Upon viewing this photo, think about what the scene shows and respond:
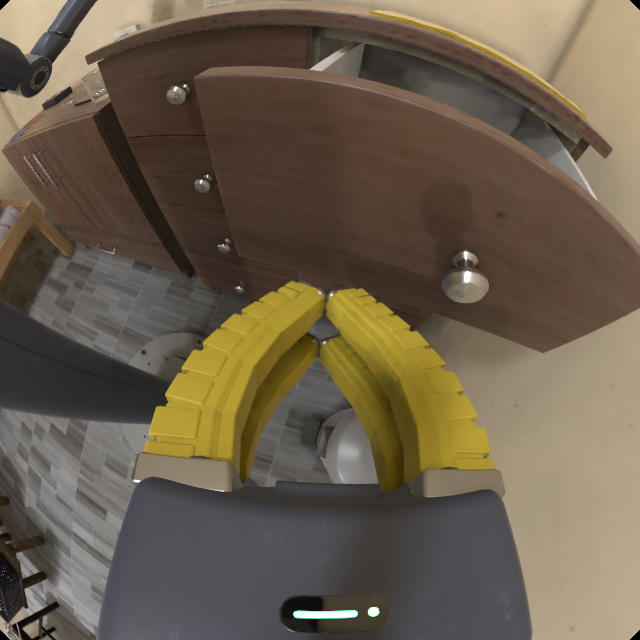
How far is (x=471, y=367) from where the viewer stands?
57.4cm

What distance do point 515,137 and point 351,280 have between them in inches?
17.12

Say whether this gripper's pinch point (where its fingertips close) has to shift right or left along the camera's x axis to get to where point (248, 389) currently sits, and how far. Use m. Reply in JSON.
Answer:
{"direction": "left", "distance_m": 0.023}

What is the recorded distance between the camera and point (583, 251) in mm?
116

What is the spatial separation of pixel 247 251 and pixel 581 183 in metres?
0.386

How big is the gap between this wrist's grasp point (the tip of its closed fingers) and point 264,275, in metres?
0.659

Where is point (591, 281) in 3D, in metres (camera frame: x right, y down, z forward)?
(0.213, -0.030, 0.132)

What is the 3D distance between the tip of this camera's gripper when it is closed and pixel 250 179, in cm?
11.1

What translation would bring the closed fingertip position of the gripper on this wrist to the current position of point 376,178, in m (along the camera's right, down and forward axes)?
(0.032, -0.083, -0.008)

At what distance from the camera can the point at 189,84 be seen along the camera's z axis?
25.6 cm

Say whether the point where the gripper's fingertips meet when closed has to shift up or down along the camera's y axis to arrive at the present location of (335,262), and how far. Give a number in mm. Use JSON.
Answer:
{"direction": "up", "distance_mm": 52}

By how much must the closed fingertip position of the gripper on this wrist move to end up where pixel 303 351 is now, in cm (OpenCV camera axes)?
(-1.0, 1.5, -0.9)

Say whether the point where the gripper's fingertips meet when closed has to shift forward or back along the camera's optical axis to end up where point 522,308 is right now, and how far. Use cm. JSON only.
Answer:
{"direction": "forward", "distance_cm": 5.2}

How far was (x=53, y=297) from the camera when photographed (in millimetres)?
957

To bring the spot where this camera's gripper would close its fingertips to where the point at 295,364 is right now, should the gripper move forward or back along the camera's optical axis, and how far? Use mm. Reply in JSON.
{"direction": "back", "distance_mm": 18}

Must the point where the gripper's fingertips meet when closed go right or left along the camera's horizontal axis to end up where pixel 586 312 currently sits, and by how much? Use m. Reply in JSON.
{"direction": "right", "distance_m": 0.247}

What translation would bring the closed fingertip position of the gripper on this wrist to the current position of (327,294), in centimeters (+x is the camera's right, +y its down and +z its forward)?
(0.2, -1.4, -1.6)

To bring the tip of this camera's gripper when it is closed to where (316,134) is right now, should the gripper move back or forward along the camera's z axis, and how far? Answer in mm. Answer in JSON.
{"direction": "back", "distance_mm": 26}

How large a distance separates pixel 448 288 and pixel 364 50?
438 millimetres

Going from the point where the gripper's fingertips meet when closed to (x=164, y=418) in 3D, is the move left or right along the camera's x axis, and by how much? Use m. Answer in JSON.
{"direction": "left", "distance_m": 0.043}
